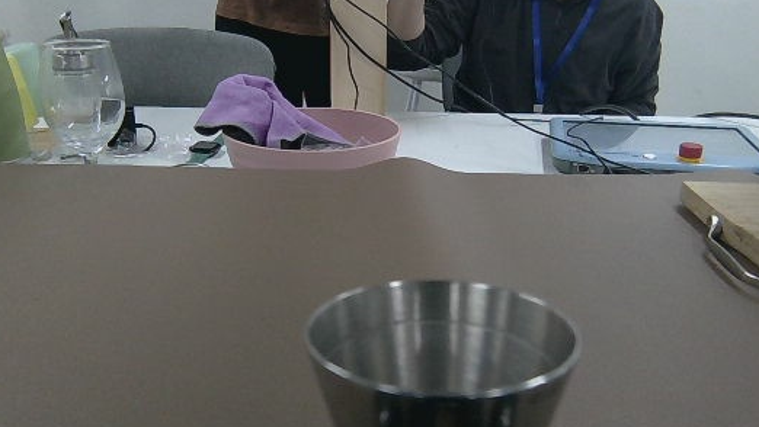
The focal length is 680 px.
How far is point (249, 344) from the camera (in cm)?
32.7
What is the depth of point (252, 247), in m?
0.43
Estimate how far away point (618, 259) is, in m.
0.43
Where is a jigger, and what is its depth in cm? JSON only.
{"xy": [442, 375], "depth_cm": 12.9}
